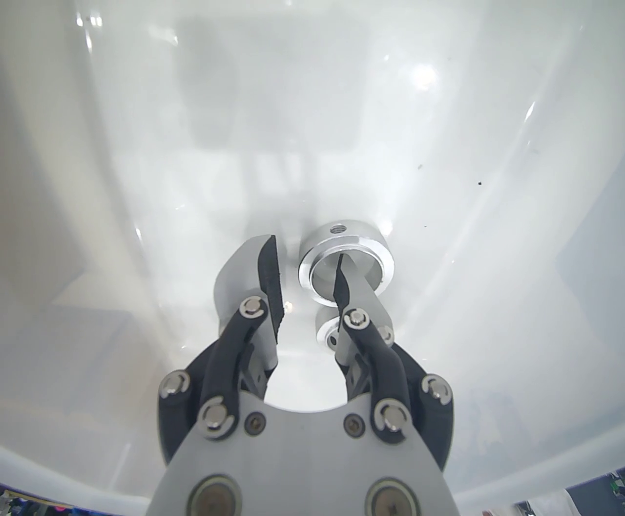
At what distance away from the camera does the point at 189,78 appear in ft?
0.269

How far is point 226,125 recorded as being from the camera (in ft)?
0.301

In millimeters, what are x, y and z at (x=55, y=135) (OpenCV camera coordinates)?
(-111, -56, 93)

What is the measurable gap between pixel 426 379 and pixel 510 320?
0.496ft

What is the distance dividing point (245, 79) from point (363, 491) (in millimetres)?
126

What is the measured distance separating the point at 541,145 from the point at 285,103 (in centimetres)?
11.2

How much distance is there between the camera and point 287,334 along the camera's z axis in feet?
0.558

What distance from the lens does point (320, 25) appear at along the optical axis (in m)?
0.073

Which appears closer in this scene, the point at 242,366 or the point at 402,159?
the point at 242,366

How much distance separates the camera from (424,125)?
0.300ft

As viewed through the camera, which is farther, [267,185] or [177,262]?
[177,262]

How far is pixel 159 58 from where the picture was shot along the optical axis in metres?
0.078

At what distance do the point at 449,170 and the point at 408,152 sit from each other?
22 mm

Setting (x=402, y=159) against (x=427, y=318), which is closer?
(x=402, y=159)

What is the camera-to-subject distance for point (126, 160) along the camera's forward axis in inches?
3.89

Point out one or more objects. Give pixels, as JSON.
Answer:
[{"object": "metal ring", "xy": [359, 242]}]

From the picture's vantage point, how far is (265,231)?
0.394 ft

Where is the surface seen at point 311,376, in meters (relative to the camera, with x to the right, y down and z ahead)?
(0.006, 0.102, 0.205)
